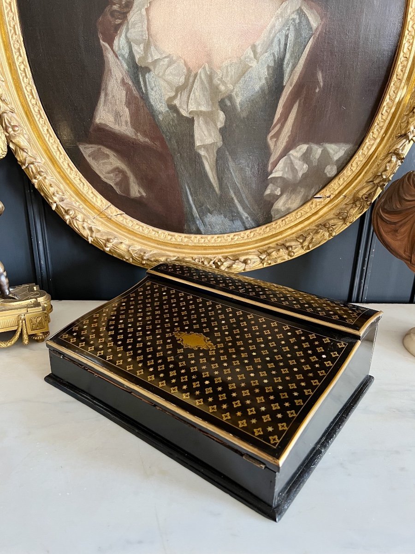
Q: Give me the depth of the gold inlaid lid. Tell me briefly.
A: The gold inlaid lid sits about 56.2 cm away.
Q: Tell me the distance between the camera and the black lacquered writing slope. Tell me briefly.
A: 53.8 cm, roughly.
Q: I want to know how far the surface at x=294, y=134 is from the camera. Tell me briefly.
A: Looks like 76.4 cm.
Q: From where this photo was taken, how far away is the surface at x=43, y=36? Tell me briefly.
A: The camera is 72.9 cm from the surface at x=43, y=36.
